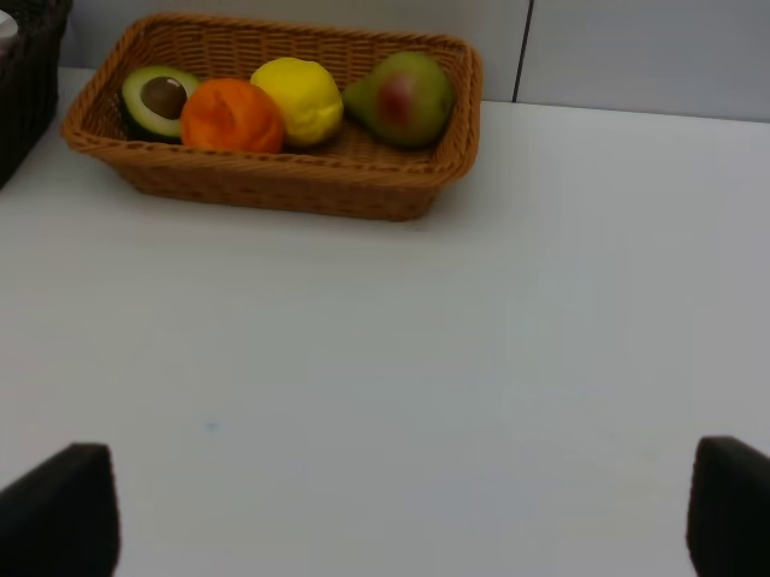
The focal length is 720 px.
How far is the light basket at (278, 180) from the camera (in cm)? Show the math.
Real span ~ 28.6 cm
Edge pixels: (76, 99), (479, 132)
Apparent span = sqrt((479 - 76)**2 + (132 - 99)**2) = 404 px
Distance = focal length * real span / apparent span = 720 * 28.6 / 404 = 51.0 cm
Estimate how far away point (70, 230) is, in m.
0.52
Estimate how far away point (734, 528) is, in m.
0.11
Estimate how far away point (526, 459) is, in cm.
39.5
